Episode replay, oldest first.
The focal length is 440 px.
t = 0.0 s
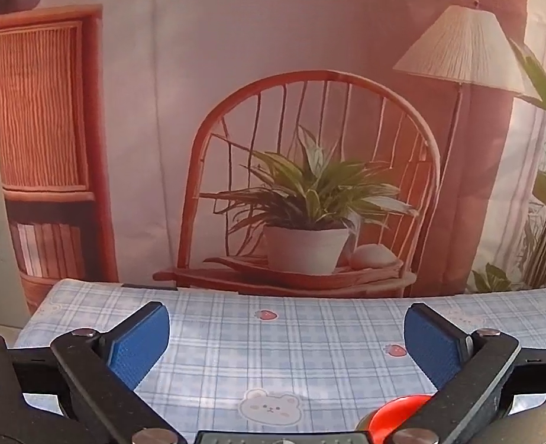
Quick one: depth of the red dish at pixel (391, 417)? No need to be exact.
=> Maybe 35 cm.
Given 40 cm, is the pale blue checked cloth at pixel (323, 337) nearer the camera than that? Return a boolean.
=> False
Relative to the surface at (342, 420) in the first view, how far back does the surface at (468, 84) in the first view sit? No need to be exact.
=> The surface at (468, 84) in the first view is farther by 19 cm.
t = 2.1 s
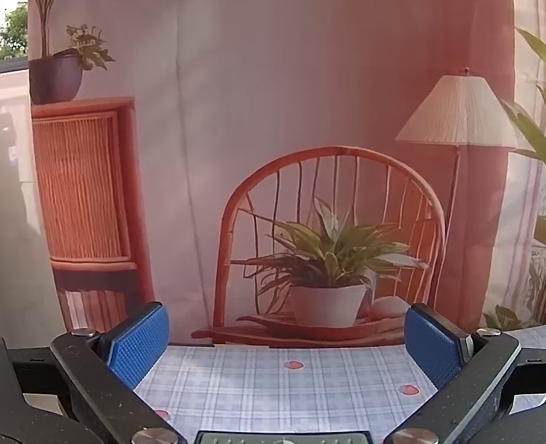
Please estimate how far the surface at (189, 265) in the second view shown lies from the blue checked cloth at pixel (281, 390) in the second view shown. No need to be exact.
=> Around 29 cm.
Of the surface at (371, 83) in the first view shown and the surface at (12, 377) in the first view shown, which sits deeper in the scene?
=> The surface at (371, 83) in the first view shown is further.
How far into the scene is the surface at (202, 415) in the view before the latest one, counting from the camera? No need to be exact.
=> Roughly 44 cm.
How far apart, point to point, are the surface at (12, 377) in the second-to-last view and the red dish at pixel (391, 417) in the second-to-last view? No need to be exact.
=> About 35 cm, straight-line.
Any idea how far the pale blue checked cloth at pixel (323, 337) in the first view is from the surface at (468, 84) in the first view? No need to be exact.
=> 45 cm
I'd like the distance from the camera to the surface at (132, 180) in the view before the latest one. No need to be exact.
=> 67 cm, roughly.
